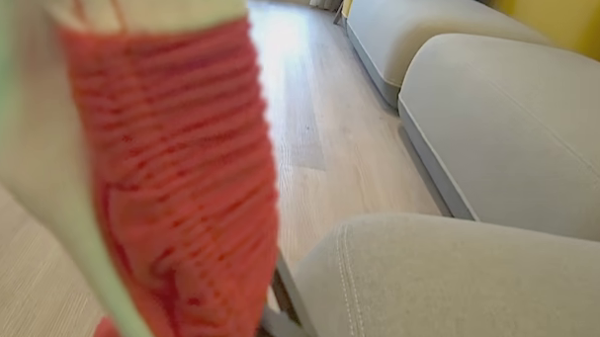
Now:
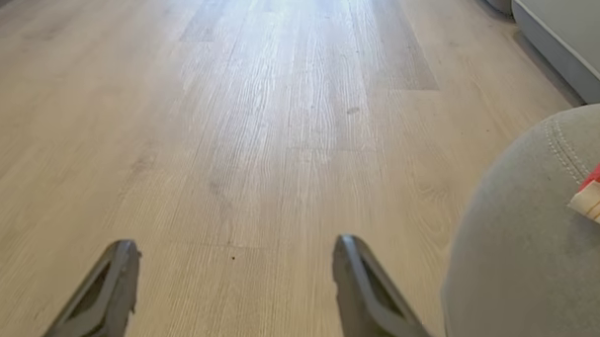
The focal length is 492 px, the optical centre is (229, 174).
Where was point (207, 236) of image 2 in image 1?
[84, 286]
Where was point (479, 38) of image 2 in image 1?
[369, 127]
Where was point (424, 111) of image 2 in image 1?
[307, 188]
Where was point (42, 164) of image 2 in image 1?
out of view
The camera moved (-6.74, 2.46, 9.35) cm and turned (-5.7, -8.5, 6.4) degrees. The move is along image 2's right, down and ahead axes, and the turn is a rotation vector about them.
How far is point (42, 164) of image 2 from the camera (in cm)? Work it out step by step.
In image 1: out of view, so can't triangulate
Estimated depth ~ 101.7 cm
